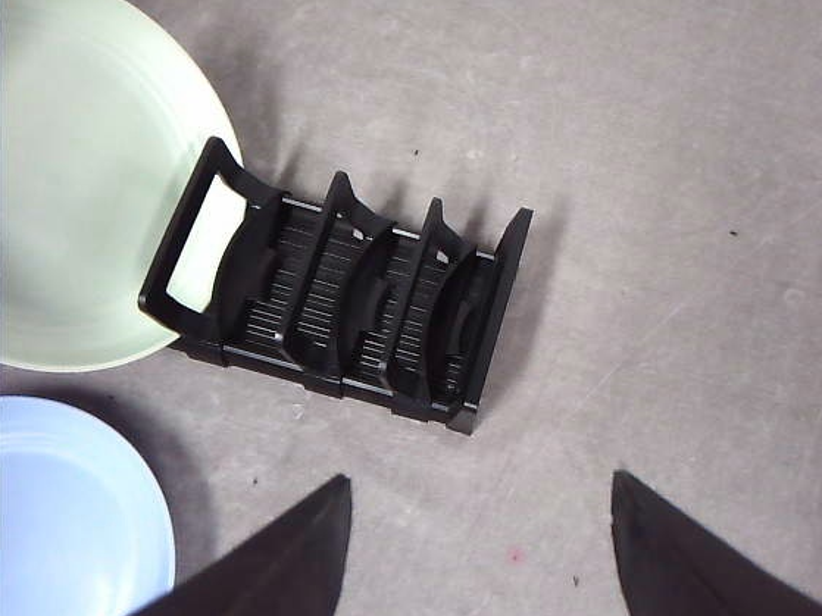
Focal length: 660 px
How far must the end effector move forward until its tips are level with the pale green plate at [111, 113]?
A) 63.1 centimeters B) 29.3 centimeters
B)
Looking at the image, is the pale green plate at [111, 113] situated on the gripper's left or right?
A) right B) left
B)
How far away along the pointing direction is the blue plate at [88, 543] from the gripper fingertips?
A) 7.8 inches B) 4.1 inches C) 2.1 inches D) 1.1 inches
A)
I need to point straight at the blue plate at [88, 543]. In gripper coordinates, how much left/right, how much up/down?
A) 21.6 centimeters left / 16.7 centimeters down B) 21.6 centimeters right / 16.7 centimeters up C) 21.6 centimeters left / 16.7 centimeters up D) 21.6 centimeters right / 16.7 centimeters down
A)
